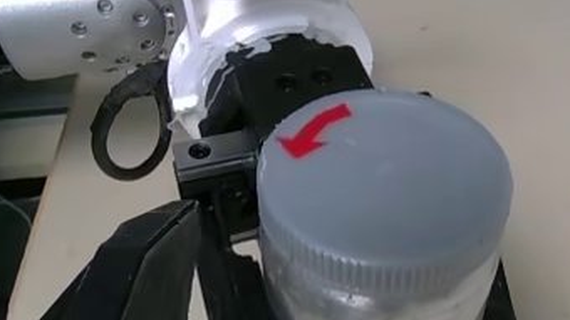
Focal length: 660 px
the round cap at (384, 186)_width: 4.8 cm
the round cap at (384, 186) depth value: 12.5 cm
